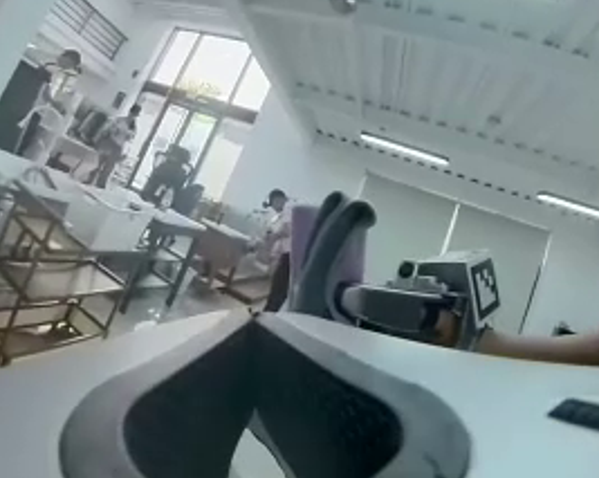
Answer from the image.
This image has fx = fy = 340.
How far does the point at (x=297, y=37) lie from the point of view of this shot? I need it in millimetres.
2913

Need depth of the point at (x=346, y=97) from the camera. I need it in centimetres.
392.1

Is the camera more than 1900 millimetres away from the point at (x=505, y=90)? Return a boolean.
true

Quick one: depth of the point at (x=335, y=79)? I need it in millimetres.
3538

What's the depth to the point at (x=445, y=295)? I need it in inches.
11.1

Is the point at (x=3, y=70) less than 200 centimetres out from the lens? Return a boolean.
true

